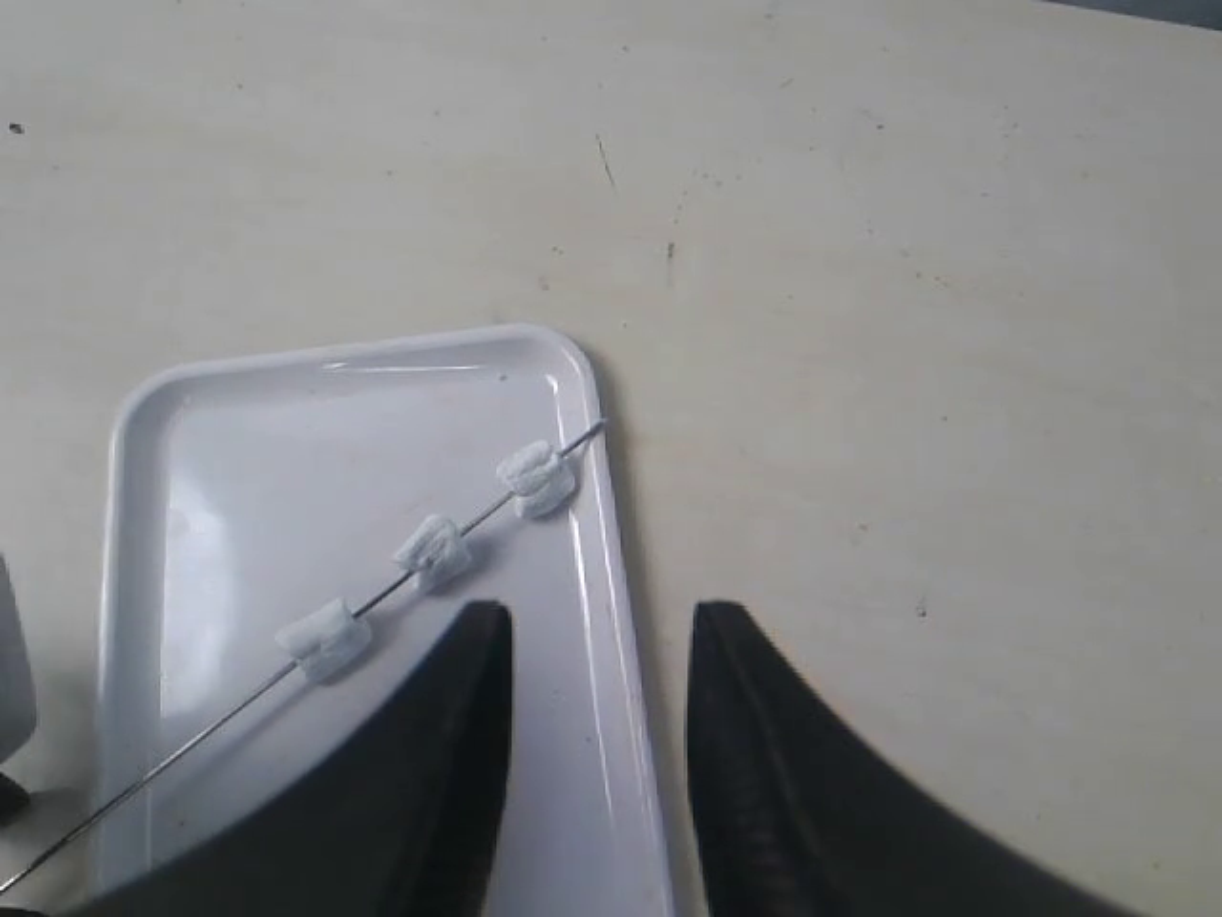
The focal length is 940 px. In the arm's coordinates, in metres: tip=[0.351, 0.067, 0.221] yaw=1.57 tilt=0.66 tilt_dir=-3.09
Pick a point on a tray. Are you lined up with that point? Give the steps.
Tray: at (273, 476)
Where the gripper would land if lowered vertically: (617, 698)
Gap right in the image ≈ -0.141 m
Gap up in the image ≈ 0.086 m
Image right, in the arm's axes = (cos(yaw), sin(yaw)) = (cos(1.57), sin(1.57)) = (0.001, 1.000)
Image up, in the arm's axes = (-sin(yaw), cos(yaw)) = (-1.000, 0.001)
Move = gap right × image right + gap up × image up = -0.141 × (0.001, 1.000) + 0.086 × (-1.000, 0.001) = (-0.086, -0.141) m
Target = tip + move = (0.351, 0.067) + (-0.086, -0.141) = (0.265, -0.074) m
Length of the move = √((-0.086)² + (-0.141)²) = 0.165 m
Lined up (within 0.02 m)? 0.165 ≥ 0.02, so no
